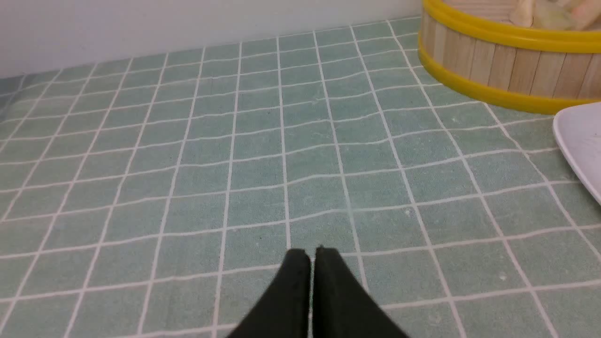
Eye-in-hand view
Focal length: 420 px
The point at (x=2, y=324) is at a depth of 27.4 centimeters.
The point at (x=243, y=70) sits 49.6 centimeters from the camera.
The image puts the steamer basket at pixel (x=497, y=70) at a depth of 36.9 centimeters.
From the look of it, the point at (x=373, y=163) is 34.7 centimeters from the camera.
From the camera's viewpoint, the farther of the point at (x=248, y=281) and the point at (x=352, y=156) is the point at (x=352, y=156).
From the viewpoint of this photo, the point at (x=394, y=107) is 40.3 centimeters away.
